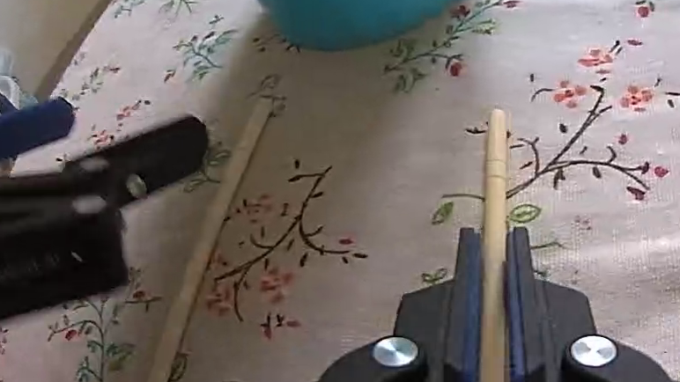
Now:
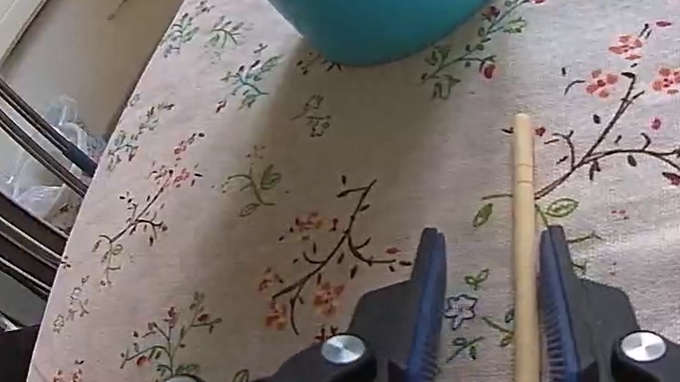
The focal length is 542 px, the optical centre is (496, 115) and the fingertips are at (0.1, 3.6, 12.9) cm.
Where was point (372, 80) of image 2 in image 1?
[331, 65]
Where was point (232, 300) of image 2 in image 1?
[171, 279]
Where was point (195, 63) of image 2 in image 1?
[147, 28]
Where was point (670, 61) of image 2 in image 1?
[639, 79]
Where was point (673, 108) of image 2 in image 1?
[640, 125]
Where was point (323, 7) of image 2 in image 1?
out of view
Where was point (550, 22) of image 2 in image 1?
[521, 27]
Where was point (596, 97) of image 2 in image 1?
[563, 106]
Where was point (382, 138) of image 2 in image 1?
[340, 126]
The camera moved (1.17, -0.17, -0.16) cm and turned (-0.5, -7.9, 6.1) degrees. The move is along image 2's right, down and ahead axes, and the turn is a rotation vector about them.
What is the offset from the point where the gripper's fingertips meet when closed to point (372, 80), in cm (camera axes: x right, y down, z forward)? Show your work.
Same point in image 1: (331, 65)
Lens distortion: too large to triangulate
Depth by eye ~ 20.0 cm
Right of the camera = (x - centre x) * depth / focal length = (372 - 496) * 20.0 / 542 = -4.6 cm
Down from the camera = (y - centre y) * depth / focal length = (80 - 115) * 20.0 / 542 = -1.3 cm
Offset = (right, down, depth) - fingertips = (-4.6, -1.3, 20.0) - (0.1, 3.6, 12.9) = (-4.7, -4.9, 7.1) cm
Between the fingers? no
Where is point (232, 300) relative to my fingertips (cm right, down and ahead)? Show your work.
Same point in image 1: (171, 279)
Lens distortion: too large to triangulate
Depth by eye ~ 15.8 cm
Right of the camera ~ -8.8 cm
Down from the camera ~ 6.2 cm
Offset = (right, down, depth) - fingertips = (-8.8, 6.2, 15.8) - (0.1, 3.6, 12.9) = (-8.9, 2.6, 2.9) cm
Between the fingers? no
